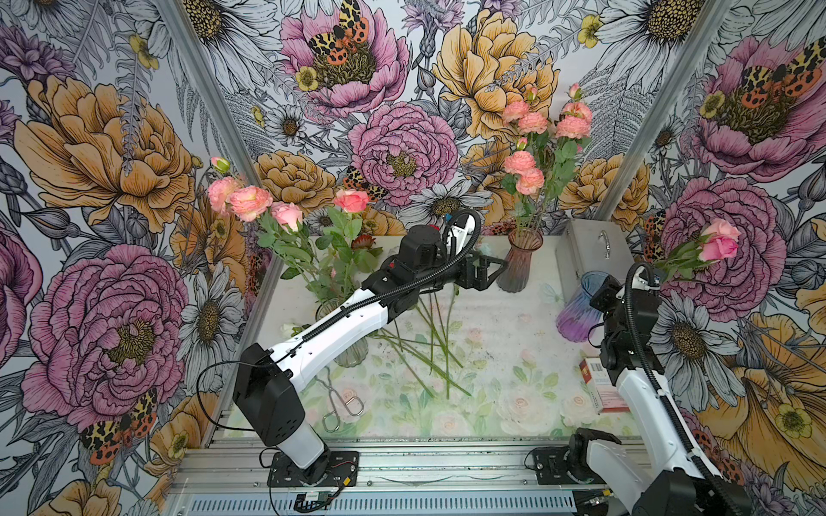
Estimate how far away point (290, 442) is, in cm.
54.3
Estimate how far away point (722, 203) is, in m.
0.732
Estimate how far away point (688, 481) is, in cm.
39.9
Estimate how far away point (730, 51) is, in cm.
71.1
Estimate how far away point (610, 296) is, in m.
0.711
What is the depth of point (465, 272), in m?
0.621
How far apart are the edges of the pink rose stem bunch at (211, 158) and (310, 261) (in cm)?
26.1
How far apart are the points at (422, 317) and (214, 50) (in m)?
0.880
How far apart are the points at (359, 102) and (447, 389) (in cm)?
81.9
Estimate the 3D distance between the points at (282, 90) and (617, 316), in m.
0.968
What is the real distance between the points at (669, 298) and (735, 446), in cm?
35.5
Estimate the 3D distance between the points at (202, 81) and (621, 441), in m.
1.259
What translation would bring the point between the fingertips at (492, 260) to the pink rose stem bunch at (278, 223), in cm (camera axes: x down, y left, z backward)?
-7.5, 44.3, 3.6
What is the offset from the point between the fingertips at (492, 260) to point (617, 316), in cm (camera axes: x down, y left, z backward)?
10.8, -22.2, 7.9
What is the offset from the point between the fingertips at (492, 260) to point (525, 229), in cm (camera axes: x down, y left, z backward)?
-9.7, -15.3, -26.3
